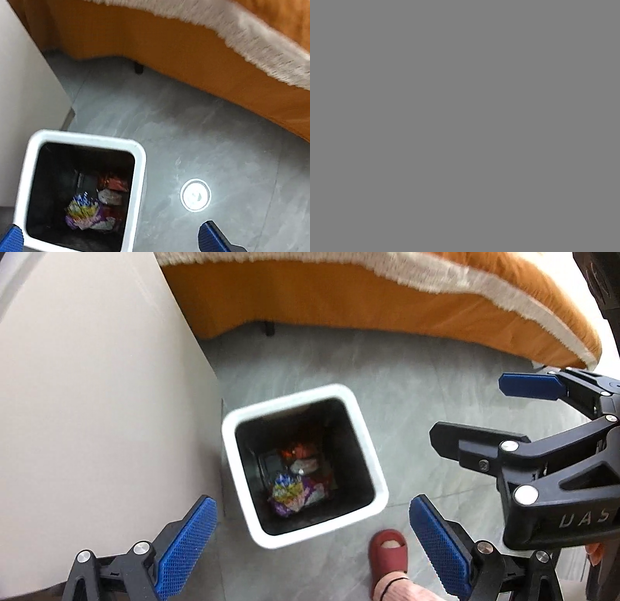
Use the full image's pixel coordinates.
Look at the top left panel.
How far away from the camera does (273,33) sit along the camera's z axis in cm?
29.6

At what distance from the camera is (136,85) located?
0.730 m

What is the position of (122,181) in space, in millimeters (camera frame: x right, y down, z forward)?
(-86, 149, 564)

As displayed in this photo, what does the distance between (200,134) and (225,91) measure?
171 millimetres

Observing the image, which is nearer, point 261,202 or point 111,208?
point 111,208

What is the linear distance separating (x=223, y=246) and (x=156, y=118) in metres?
0.608

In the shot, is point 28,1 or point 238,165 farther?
point 238,165

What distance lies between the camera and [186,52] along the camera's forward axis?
18.99 inches

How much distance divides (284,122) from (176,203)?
0.402 metres

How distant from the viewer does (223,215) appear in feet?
1.939

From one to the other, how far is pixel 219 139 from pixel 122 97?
34.0 centimetres

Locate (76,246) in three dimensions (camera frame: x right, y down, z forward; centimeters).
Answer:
(-13.3, 20.9, 31.9)

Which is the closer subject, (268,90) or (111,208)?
(268,90)

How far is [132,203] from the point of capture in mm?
314

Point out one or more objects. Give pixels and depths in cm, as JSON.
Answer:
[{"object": "round floor drain", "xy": [196, 196], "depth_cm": 60.7}, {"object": "purple packet", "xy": [86, 213], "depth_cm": 46.8}]

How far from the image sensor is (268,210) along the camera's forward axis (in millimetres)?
605

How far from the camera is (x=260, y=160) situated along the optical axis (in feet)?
2.173

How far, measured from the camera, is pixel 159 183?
614 mm
